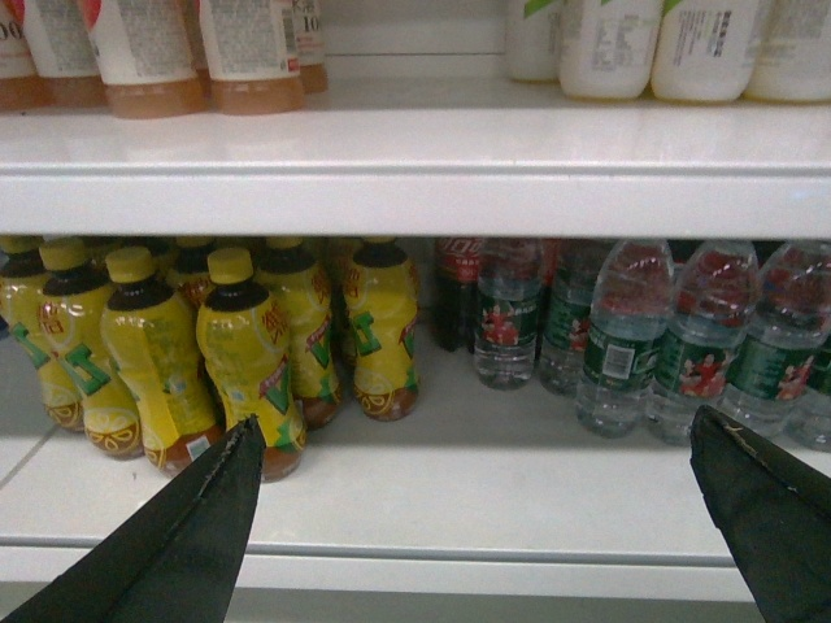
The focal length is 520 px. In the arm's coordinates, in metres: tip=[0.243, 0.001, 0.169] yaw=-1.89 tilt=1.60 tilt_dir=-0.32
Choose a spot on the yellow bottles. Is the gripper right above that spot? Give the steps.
Yellow bottles: pixel (235, 352)
Spot straight below the gripper: below the picture
Offset right in the picture ≈ -0.144 m
Offset up in the picture ≈ 0.242 m
Picture right, in the arm's axes = (cos(yaw), sin(yaw)) = (cos(-1.89), sin(-1.89)) = (-0.314, -0.949)
Picture up, in the arm's axes = (-sin(yaw), cos(yaw)) = (0.949, -0.314)
Move = offset right × picture right + offset up × picture up = -0.144 × (-0.314, -0.949) + 0.242 × (0.949, -0.314) = (0.275, 0.061) m
New position = tip + move = (0.243, 0.001) + (0.275, 0.061) = (0.518, 0.062) m
Distance to move = √(0.275² + 0.061²) = 0.282 m
Lined up (within 0.02 m)? 0.282 ≥ 0.02, so no
